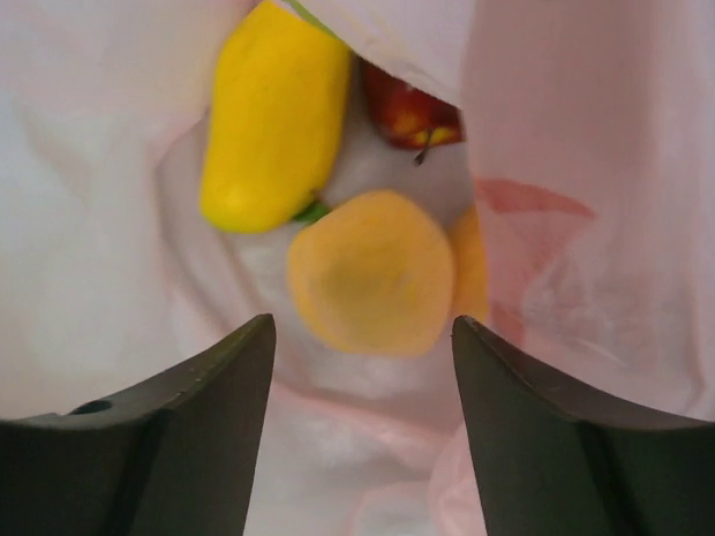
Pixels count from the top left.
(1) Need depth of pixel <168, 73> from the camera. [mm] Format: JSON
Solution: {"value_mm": 240}
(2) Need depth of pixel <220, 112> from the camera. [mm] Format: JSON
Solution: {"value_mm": 211}
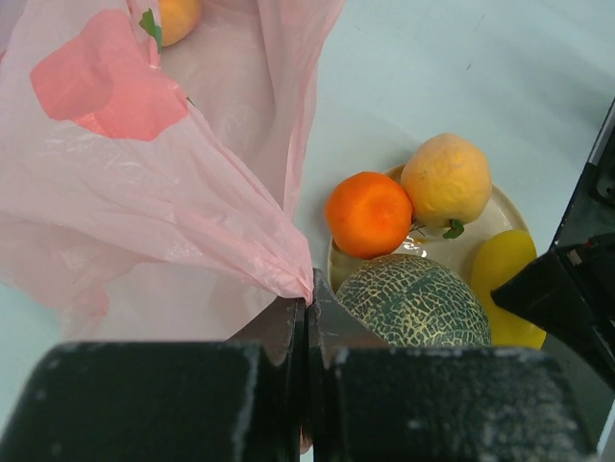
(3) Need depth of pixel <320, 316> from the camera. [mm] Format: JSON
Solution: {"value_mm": 97}
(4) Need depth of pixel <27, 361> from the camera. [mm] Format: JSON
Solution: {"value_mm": 317}
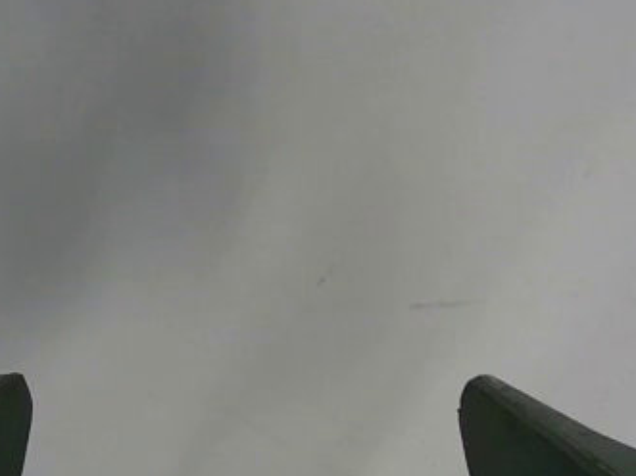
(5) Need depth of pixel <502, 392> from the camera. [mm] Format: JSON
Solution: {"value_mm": 131}
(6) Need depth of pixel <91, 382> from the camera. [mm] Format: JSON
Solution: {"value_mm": 233}
